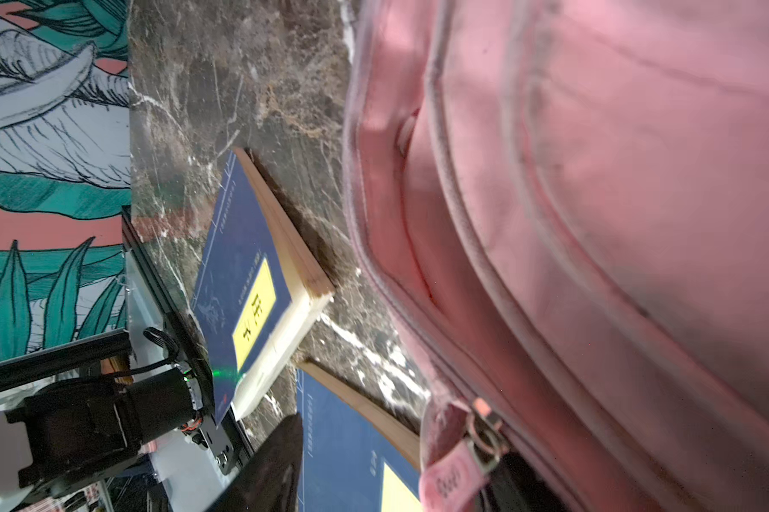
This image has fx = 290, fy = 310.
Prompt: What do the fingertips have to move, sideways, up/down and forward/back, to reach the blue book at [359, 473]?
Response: Left by 13 mm, down by 98 mm and forward by 42 mm.

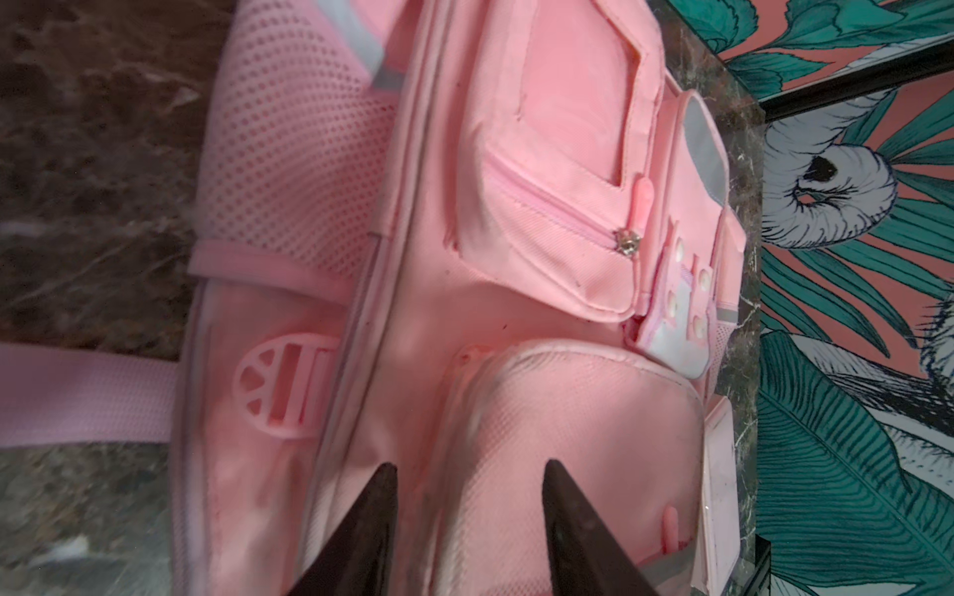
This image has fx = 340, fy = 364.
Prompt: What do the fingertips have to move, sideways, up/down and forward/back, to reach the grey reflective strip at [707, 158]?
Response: Right by 177 mm, up by 57 mm and forward by 192 mm.

